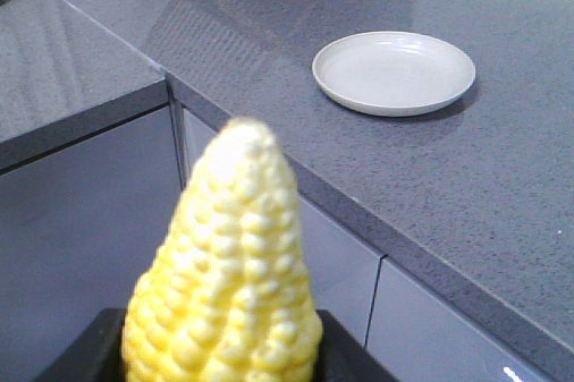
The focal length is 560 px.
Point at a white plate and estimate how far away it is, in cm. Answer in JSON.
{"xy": [385, 74], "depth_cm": 78.0}
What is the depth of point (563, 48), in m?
0.795
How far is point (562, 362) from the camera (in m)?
0.471
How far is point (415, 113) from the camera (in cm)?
69.5
